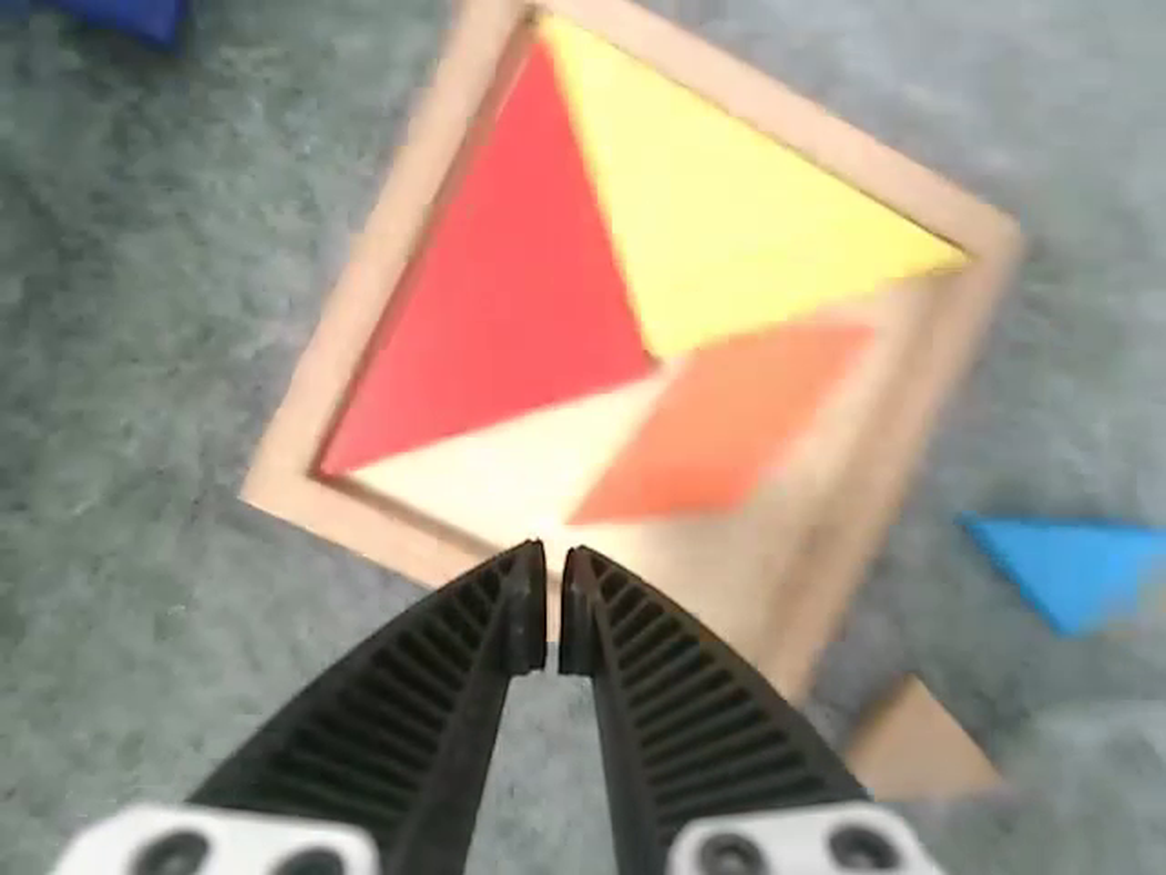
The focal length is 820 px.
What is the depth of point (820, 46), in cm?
17.5
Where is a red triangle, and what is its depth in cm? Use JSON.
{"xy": [516, 323], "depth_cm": 16.3}
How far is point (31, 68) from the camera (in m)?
0.159
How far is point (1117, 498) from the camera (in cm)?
19.1
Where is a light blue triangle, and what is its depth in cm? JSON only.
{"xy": [1083, 573], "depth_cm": 18.4}
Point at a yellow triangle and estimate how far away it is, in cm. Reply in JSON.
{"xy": [738, 236], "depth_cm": 16.6}
